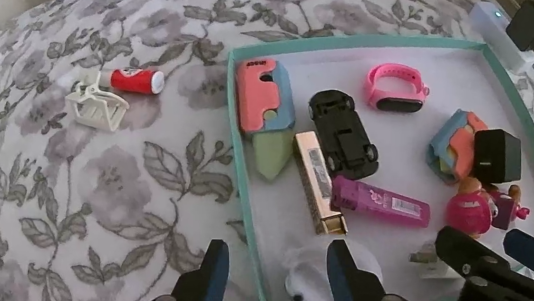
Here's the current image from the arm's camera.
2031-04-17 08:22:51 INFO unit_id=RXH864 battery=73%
Q1. Which of the two, the red-and-white tube at (135, 80) or the gold case at (318, 190), is further from the camera?
A1. the red-and-white tube

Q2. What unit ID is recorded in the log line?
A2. The recorded unit ID is RXH864.

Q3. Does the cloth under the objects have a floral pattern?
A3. Yes, it does.

Q4. Estimate the magenta tube at (379, 202)'s real width, not how big it looks in the image.
A4. about 2.1 centimeters

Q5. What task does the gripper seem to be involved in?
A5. Sorting or picking up small items

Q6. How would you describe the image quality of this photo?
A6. The photo is evenly lit but somewhat soft and grainy.

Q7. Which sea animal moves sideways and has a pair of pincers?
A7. A crab

